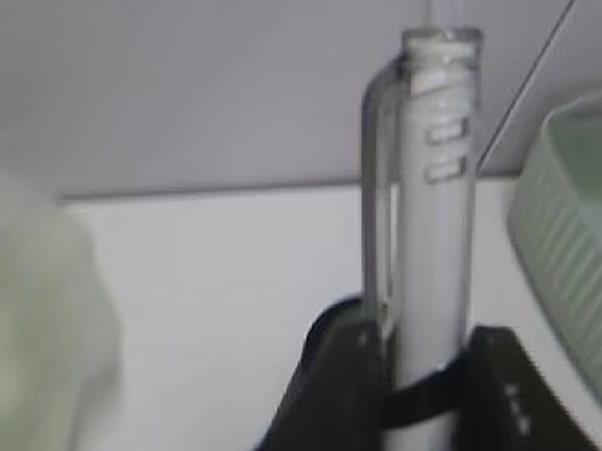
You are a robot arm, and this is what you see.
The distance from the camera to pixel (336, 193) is 63.1 cm.
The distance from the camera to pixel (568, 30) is 56.5 cm.
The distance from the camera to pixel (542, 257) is 59.0 cm.
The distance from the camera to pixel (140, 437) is 48.7 cm.
